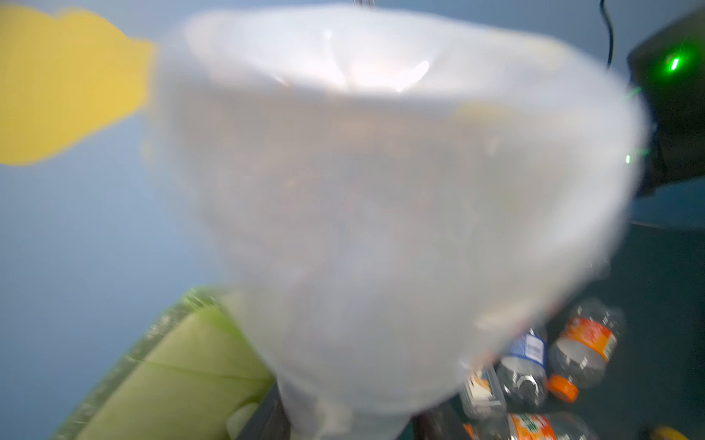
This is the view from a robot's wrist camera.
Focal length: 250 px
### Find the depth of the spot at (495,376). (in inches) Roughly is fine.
15 in

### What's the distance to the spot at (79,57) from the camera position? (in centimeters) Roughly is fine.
30 cm

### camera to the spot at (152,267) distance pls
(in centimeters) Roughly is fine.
43 cm

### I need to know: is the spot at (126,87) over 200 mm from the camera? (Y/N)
Y

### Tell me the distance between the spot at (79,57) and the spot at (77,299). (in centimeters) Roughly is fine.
31 cm

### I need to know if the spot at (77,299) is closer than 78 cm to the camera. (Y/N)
Y

